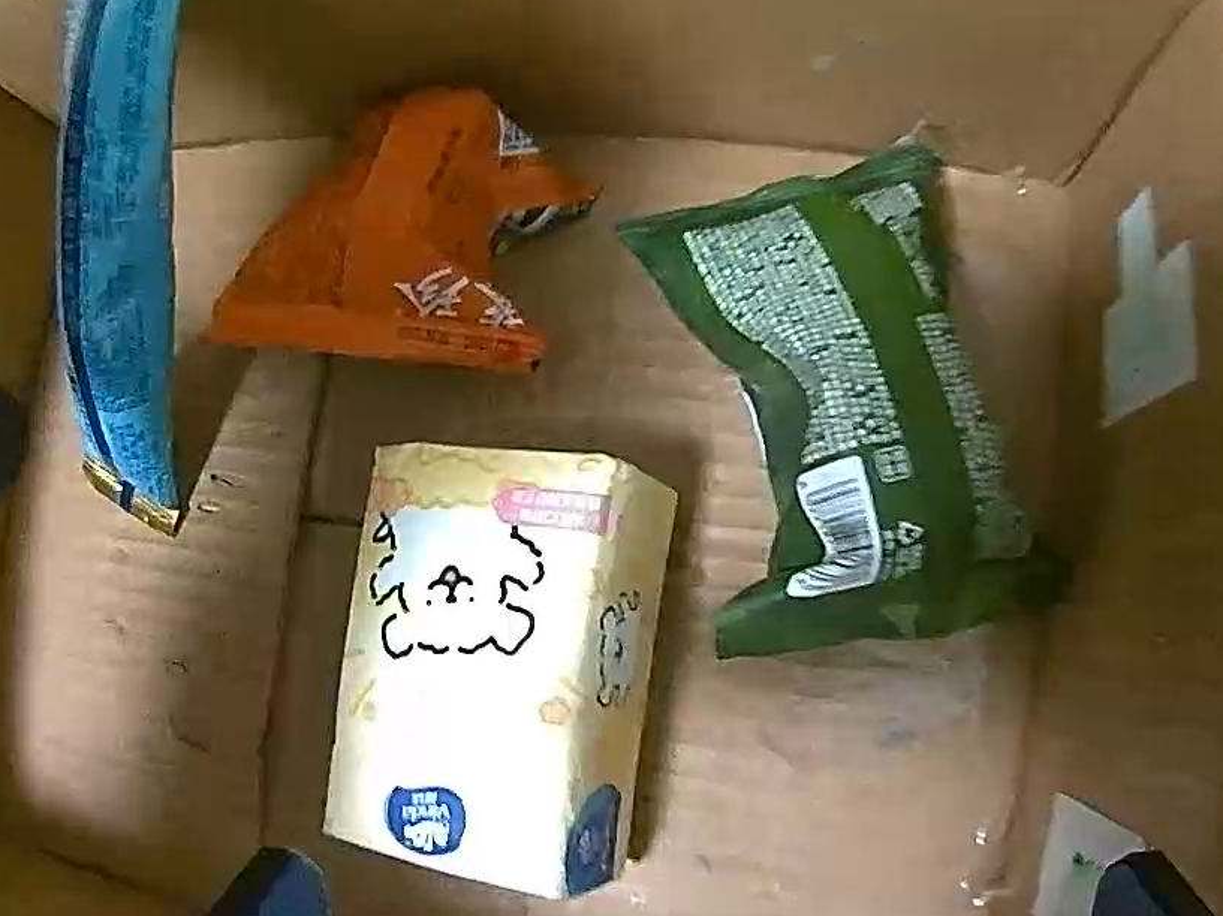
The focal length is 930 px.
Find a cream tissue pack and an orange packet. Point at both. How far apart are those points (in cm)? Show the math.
Cream tissue pack: pixel (499, 656), depth ≈ 18.3 cm
Orange packet: pixel (401, 252), depth ≈ 19.1 cm
Difference across the image ≈ 9.4 cm
Depth difference = 19.1 − 18.3 = 0.8 cm
Distance = √(difference across the image² + depth difference²) = √(9.4² + 0.8²) = 9.4 cm
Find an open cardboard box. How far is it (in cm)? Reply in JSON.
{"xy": [1150, 72], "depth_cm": 16.4}
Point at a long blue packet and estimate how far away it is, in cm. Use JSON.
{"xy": [117, 222], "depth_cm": 16.8}
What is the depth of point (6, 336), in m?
0.228
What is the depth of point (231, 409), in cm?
24.0
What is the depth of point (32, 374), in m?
0.243
